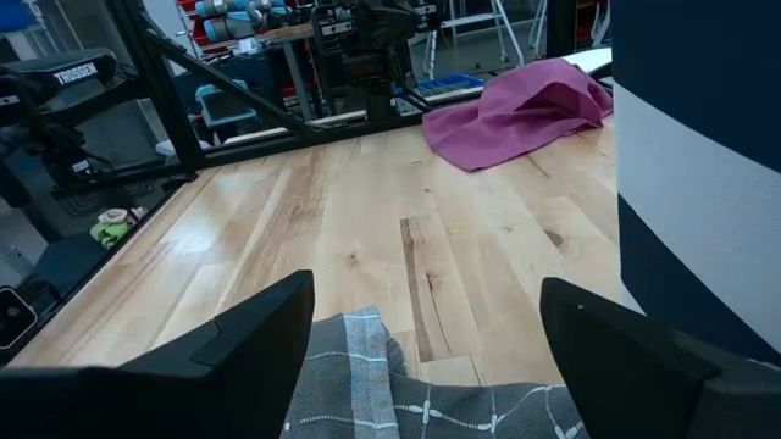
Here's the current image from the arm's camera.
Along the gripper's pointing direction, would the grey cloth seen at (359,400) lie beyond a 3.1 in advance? No
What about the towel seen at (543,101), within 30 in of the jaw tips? Yes
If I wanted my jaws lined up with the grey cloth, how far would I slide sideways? Left by 1.1 in
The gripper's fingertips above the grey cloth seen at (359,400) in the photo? Yes
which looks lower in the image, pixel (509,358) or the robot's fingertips Pixel (509,358)
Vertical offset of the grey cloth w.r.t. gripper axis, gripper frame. Down by 3.7 in
